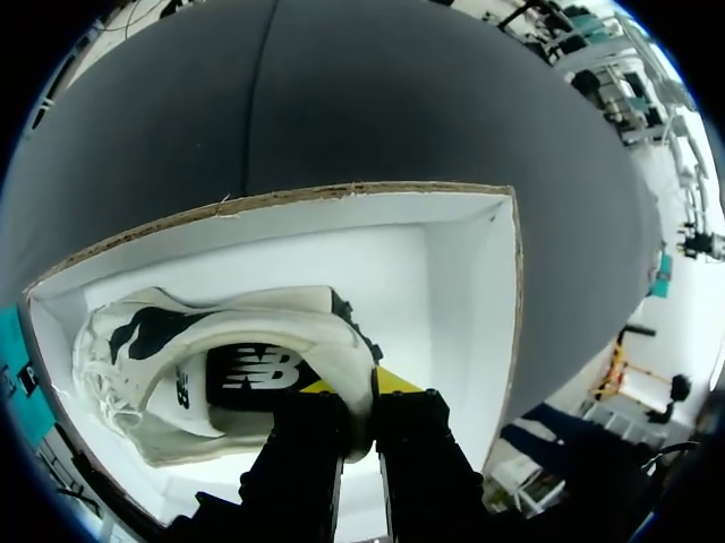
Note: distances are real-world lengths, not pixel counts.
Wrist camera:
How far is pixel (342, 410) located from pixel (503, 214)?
12.0 centimeters
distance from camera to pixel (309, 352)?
9.2 centimeters
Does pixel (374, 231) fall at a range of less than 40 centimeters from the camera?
Yes
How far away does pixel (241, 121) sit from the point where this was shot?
15.1 centimeters
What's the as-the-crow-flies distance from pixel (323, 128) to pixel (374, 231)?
9.8 centimeters
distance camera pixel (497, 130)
20.8 centimeters
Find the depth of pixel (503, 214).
10.8 centimeters
